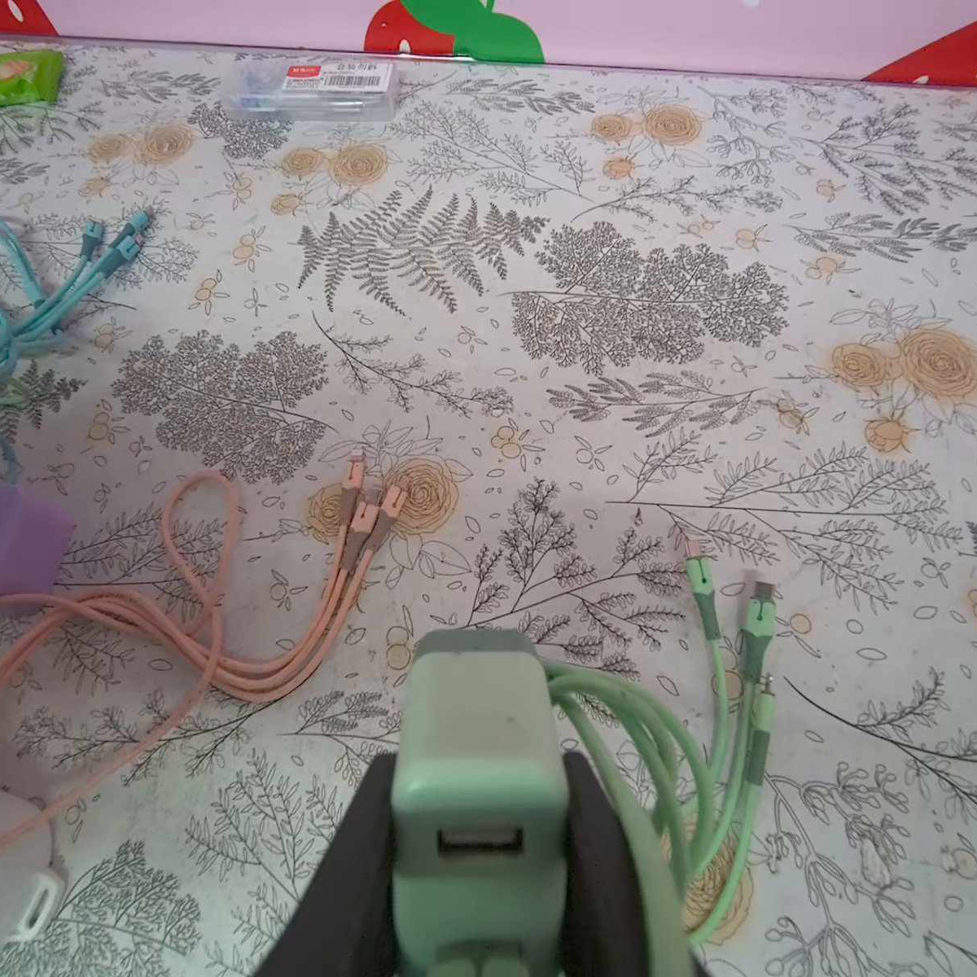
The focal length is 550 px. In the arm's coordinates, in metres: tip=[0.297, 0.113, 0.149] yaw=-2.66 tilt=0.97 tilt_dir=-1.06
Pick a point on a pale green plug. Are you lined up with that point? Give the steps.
Pale green plug: at (479, 729)
Spot straight below the gripper: (475, 788)
Offset right in the image ≈ 0.001 m
Offset up in the image ≈ 0.008 m
Image right, in the arm's axes = (cos(yaw), sin(yaw)) = (cos(-2.66), sin(-2.66)) = (-0.886, -0.463)
Image up, in the arm's axes = (-sin(yaw), cos(yaw)) = (0.463, -0.886)
Move = offset right × image right + offset up × image up = 0.001 × (-0.886, -0.463) + 0.008 × (0.463, -0.886) = (0.003, -0.008) m
New position = tip + move = (0.297, 0.113) + (0.003, -0.008) = (0.300, 0.105) m
Distance to move = √(0.003² + (-0.008)²) = 0.009 m
Lined up (within 0.02 m)? 0.009 < 0.02, so yes
